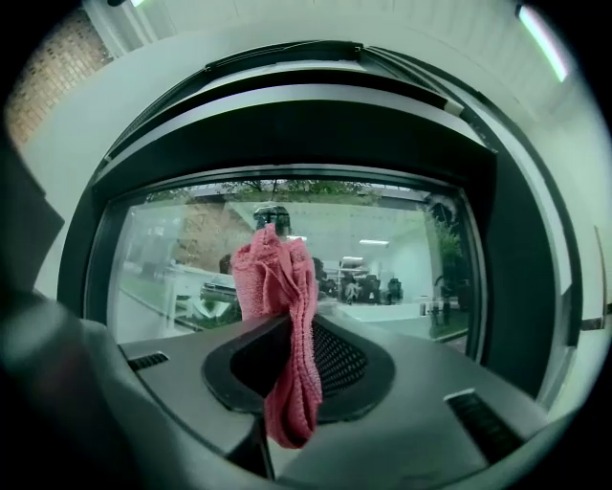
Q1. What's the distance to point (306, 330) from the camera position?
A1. 10 cm or so.

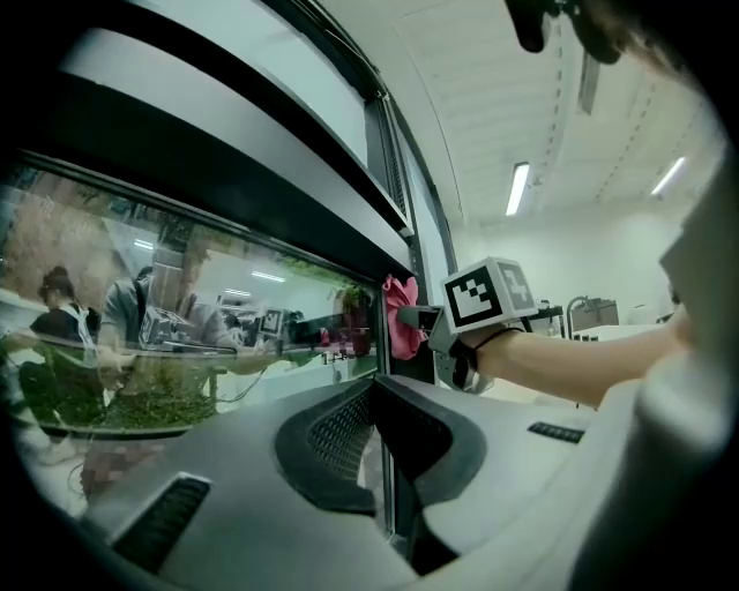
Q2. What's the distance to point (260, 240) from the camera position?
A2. 17 cm or so.

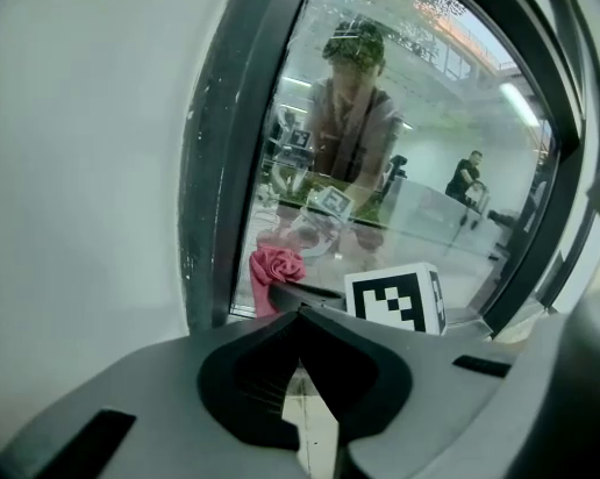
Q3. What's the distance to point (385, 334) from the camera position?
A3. 7 cm or so.

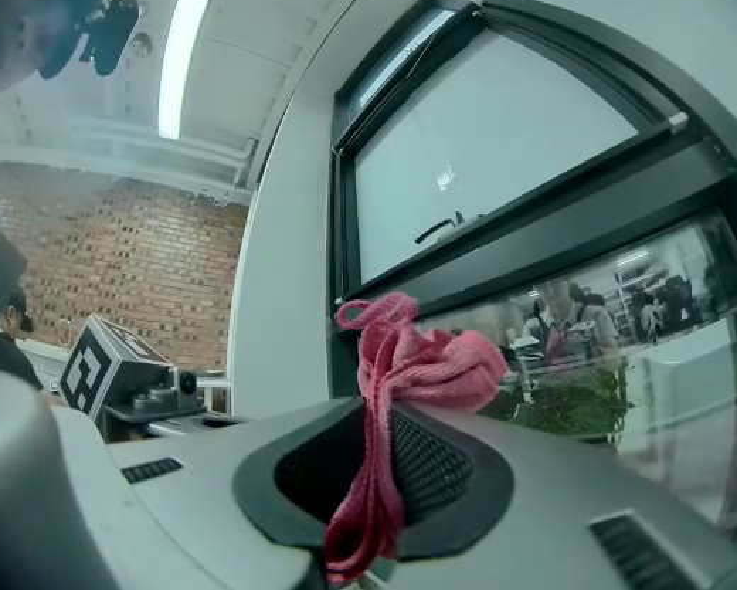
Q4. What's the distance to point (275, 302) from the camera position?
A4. 60 cm or so.

